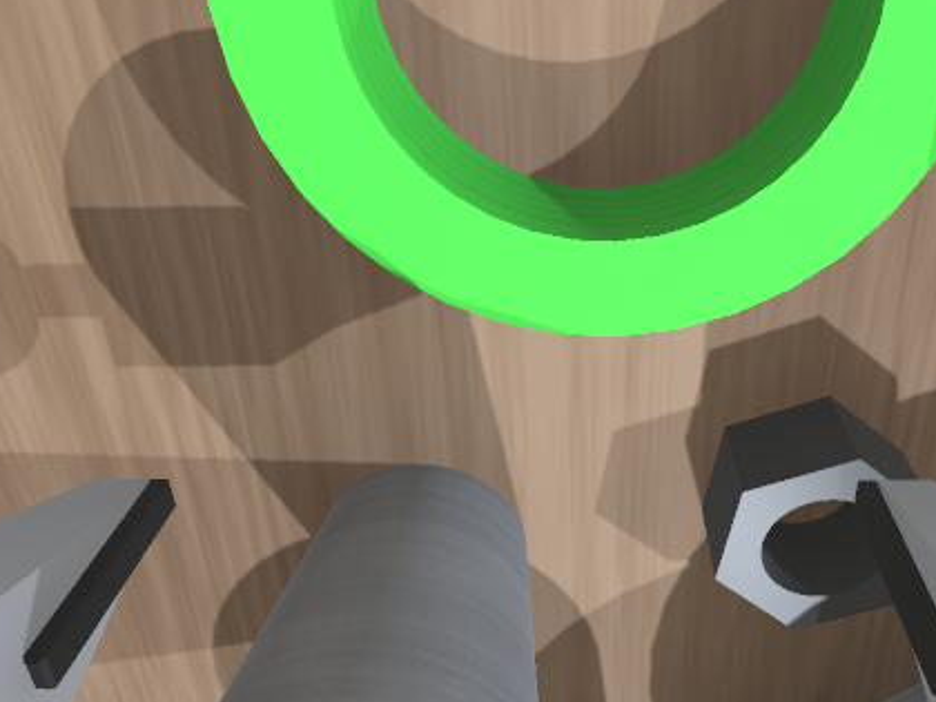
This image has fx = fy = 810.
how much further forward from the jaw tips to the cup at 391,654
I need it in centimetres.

around 0.9 cm

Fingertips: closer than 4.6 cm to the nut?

no

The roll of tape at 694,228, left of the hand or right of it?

right

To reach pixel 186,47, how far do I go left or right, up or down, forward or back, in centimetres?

5.9 cm to the left, 4.3 cm up and 6.0 cm forward

